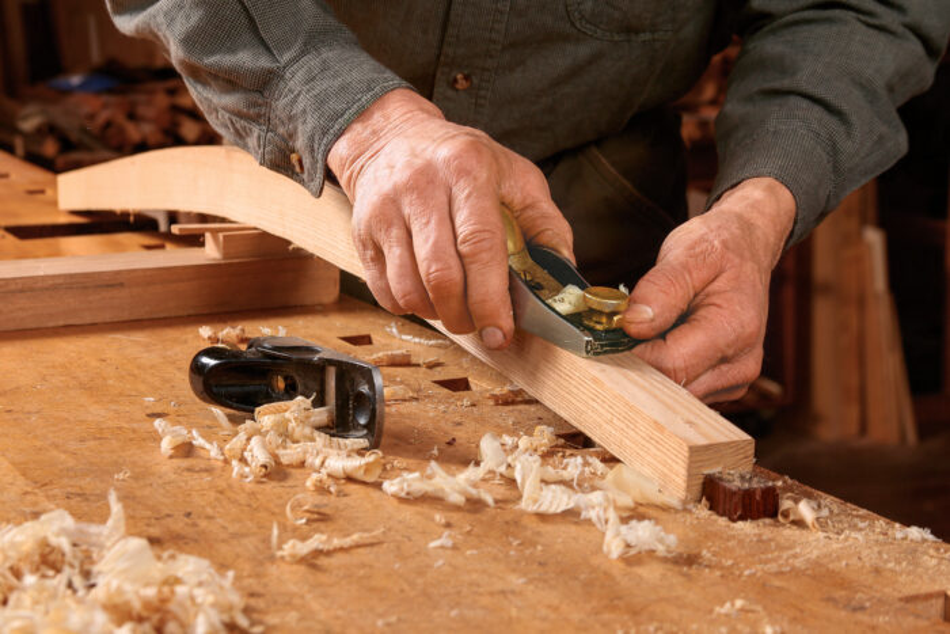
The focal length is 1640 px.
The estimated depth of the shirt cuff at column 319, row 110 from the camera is one hundred twenty-five centimetres.
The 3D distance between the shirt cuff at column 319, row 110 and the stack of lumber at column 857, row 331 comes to one hundred sixty-five centimetres.
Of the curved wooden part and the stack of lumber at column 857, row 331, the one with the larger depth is the stack of lumber.
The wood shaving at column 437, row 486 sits one hundred six centimetres from the camera.
